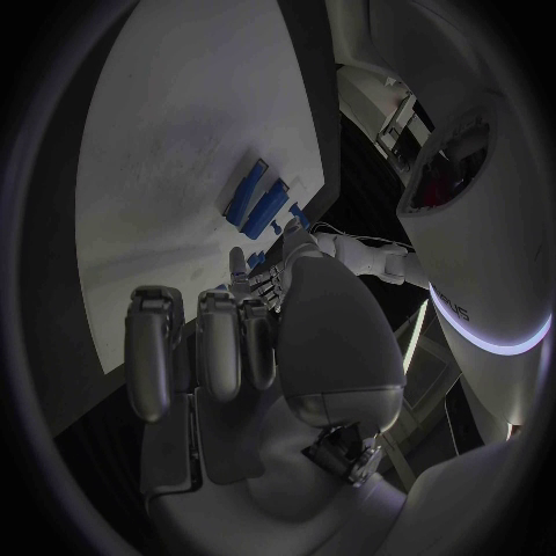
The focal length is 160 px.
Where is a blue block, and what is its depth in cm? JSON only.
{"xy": [265, 211], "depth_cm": 16.1}
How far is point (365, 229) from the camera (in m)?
1.158
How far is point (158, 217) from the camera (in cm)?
9.3
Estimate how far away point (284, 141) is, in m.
0.137
